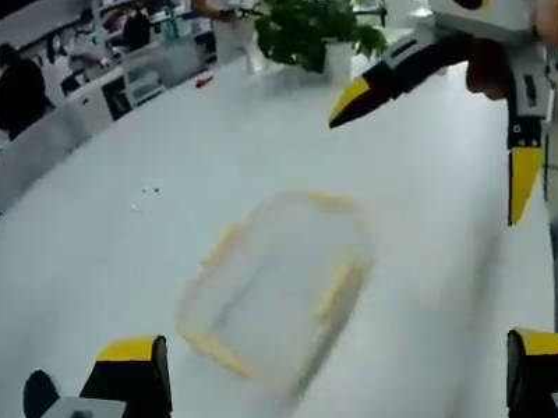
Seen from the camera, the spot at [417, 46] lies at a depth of 8 in.
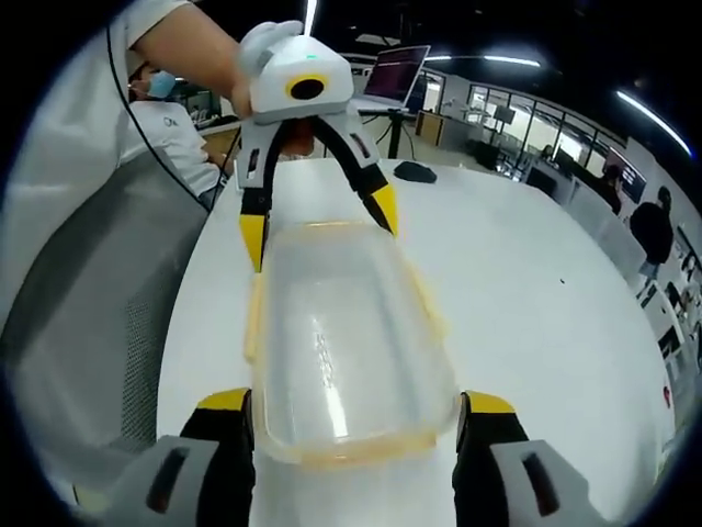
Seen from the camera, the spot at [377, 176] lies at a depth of 7 in.
